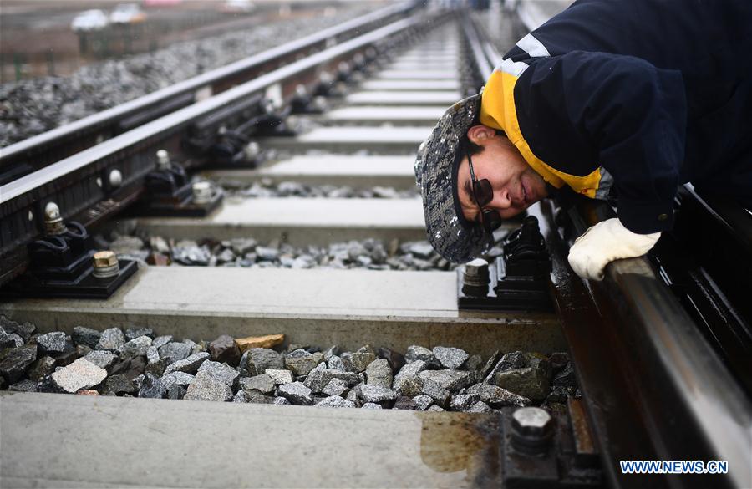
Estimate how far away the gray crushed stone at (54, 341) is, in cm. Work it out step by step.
Edge pixels: (35, 341), (68, 341)
True size: about 11.5 cm
Apparent size = 68 - 35 = 33 px
Focal length: about 670 px
Distance = focal length * true size / apparent size = 670 * 11.5 / 33 = 233.5 cm
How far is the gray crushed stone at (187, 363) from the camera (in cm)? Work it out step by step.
Edge pixels: (164, 374), (209, 354)
True size: about 16.5 cm
Apparent size = sqrt((209 - 164)^2 + (374 - 354)^2) = 49 px
Distance = focal length * true size / apparent size = 670 * 16.5 / 49 = 225.6 cm
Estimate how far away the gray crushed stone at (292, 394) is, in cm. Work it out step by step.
Edge pixels: (276, 392), (312, 394)
True size: about 11.3 cm
Apparent size = sqrt((312 - 276)^2 + (394 - 392)^2) = 36 px
Distance = focal length * true size / apparent size = 670 * 11.3 / 36 = 210.3 cm
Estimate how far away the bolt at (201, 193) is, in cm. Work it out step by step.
Edge pixels: (202, 181), (202, 204)
True size: about 12.6 cm
Apparent size = 204 - 181 = 23 px
Distance = focal length * true size / apparent size = 670 * 12.6 / 23 = 367.0 cm
